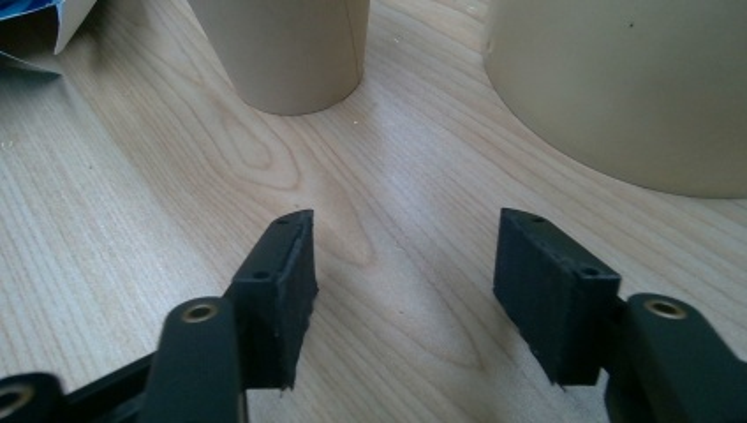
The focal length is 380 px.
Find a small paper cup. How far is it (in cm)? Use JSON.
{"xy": [282, 48], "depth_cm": 11.7}
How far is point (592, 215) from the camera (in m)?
0.120
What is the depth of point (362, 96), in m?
0.148
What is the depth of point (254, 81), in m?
0.131
